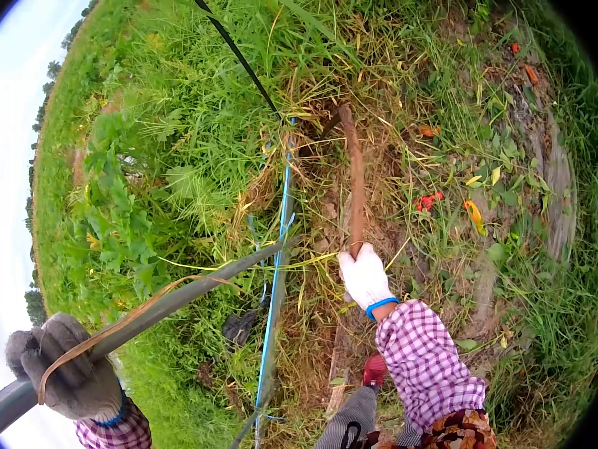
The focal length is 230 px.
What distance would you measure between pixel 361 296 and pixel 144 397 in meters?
1.799

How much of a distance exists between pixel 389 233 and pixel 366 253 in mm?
445

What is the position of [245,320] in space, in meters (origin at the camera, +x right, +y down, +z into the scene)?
(-0.220, 0.398, 0.883)

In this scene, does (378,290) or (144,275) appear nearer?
(378,290)

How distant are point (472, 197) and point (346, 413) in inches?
32.34

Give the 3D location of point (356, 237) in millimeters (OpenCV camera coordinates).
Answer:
(101, 22, 396)

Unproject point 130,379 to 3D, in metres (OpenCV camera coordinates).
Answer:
(-1.385, 1.291, 1.192)

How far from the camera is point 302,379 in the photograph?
0.895 metres

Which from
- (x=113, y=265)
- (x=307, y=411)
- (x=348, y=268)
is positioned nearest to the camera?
(x=348, y=268)

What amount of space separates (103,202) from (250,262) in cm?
81.4

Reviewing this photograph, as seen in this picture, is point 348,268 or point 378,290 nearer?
point 378,290

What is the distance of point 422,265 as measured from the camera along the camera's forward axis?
2.334ft

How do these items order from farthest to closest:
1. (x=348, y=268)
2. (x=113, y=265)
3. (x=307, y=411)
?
1. (x=307, y=411)
2. (x=113, y=265)
3. (x=348, y=268)

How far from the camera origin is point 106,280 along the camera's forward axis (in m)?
0.927

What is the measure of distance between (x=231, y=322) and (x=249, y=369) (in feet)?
0.845

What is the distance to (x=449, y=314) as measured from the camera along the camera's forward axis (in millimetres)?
691

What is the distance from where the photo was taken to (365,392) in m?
0.667

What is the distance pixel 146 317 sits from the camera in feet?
0.648

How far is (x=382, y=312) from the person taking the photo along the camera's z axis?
0.304 meters

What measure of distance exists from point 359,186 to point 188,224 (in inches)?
36.99

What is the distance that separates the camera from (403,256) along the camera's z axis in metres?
0.745

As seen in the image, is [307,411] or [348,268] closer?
[348,268]

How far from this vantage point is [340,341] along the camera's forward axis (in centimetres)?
84.3
